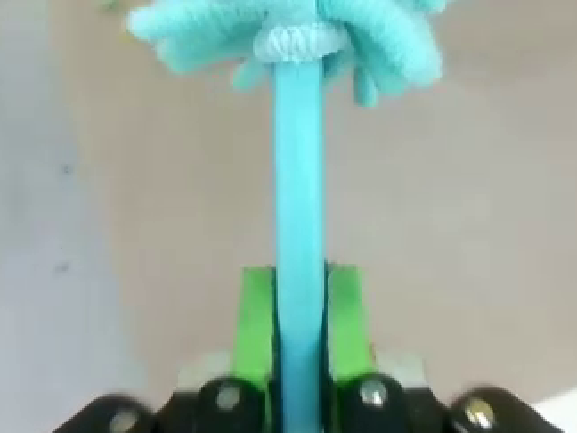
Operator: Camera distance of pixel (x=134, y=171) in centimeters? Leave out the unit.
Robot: 59.9
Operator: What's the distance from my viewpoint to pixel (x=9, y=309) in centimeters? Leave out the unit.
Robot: 146.4
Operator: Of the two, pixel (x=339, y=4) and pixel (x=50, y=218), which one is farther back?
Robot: pixel (x=50, y=218)
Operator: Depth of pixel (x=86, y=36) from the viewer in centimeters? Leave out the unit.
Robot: 60.5
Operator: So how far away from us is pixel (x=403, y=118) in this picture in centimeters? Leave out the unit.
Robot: 60.0
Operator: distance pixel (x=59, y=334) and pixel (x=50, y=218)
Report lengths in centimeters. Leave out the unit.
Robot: 27.6
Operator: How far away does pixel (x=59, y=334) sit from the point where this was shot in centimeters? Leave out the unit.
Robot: 146.0
